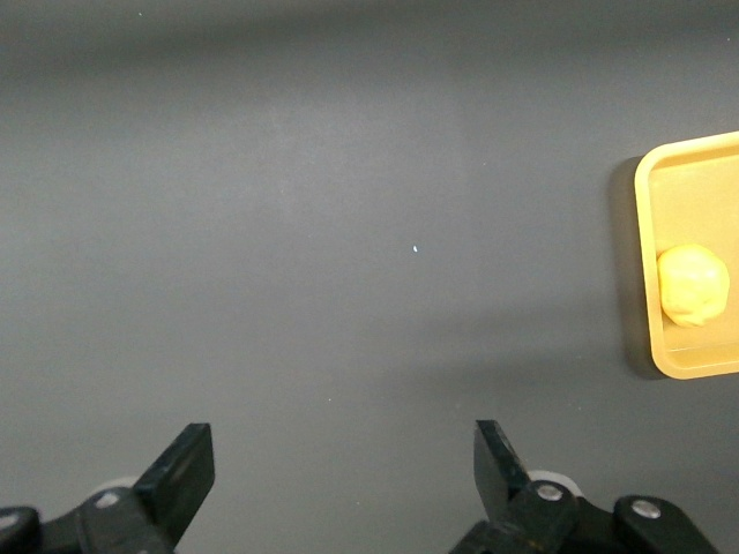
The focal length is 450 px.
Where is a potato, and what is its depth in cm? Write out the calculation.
Position in the image: (693, 286)
Opposite edges: (690, 242), (699, 325)
Span in pixels = √((699 − 690)² + (325 − 242)²) = 83 px
Actual span ≈ 8.9 cm
Distance = focal length × actual span / span in pixels = 450 × 8.9 / 83 = 48.3 cm
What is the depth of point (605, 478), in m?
0.55
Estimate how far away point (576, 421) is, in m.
0.54
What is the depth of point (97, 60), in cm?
51.9
